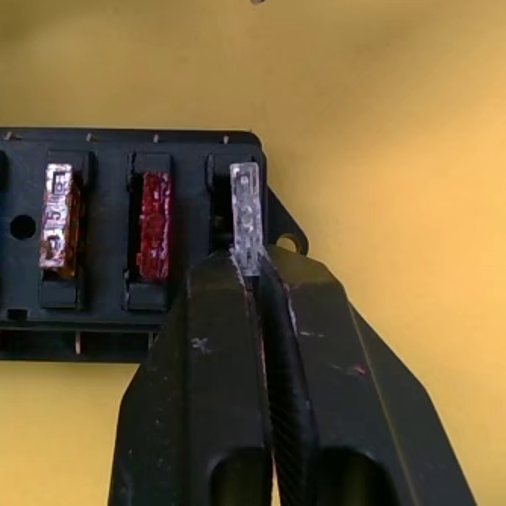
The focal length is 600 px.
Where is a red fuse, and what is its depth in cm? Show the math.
Pixel: (156, 185)
Opposite edges: (152, 281), (156, 173)
Apparent span = sqrt((156 - 152)^2 + (281 - 173)^2) = 108 px
True span: about 2.0 cm
Distance from the camera = focal length * true span / apparent span = 600 * 2.0 / 108 = 11.1 cm
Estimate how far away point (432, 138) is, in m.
0.143
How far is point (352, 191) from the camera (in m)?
0.139
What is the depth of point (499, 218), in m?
0.140
